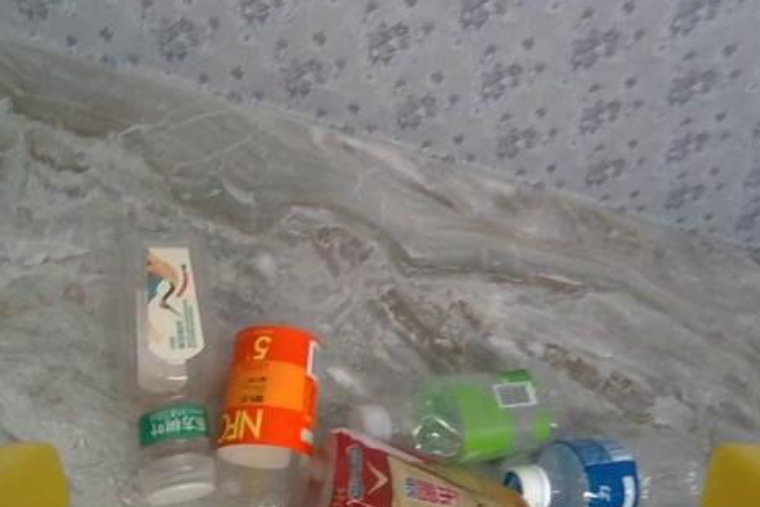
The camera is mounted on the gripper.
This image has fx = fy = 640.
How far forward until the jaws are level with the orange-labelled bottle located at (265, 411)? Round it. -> Roughly 23cm.
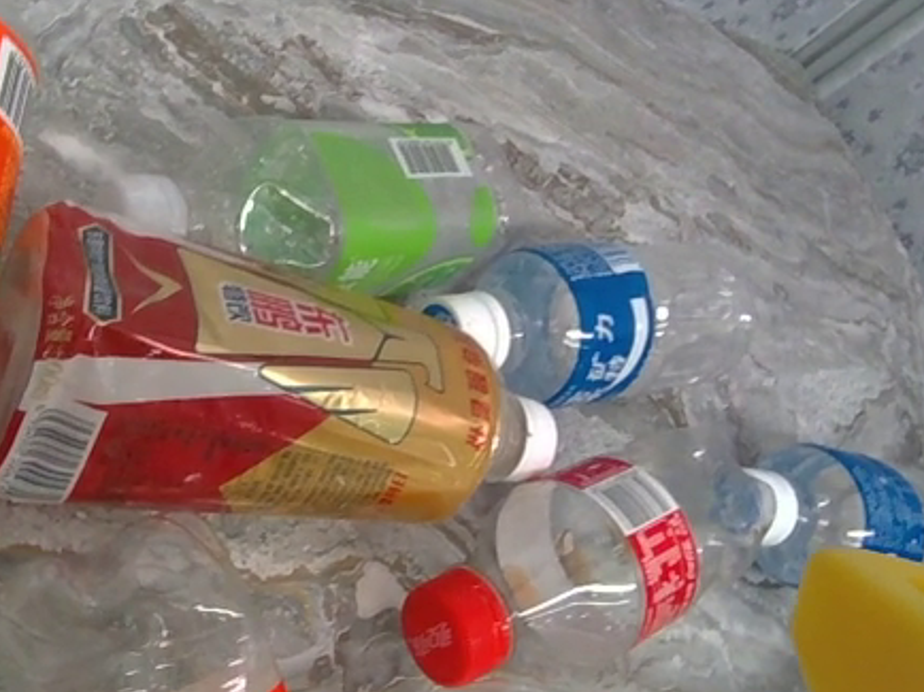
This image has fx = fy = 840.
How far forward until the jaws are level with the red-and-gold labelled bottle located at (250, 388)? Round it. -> Roughly 10cm.
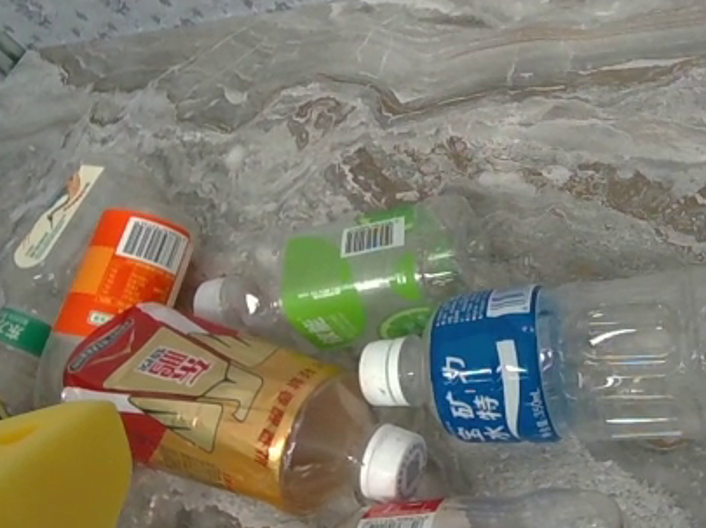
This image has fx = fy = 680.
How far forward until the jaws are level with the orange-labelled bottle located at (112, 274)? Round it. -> Roughly 25cm.
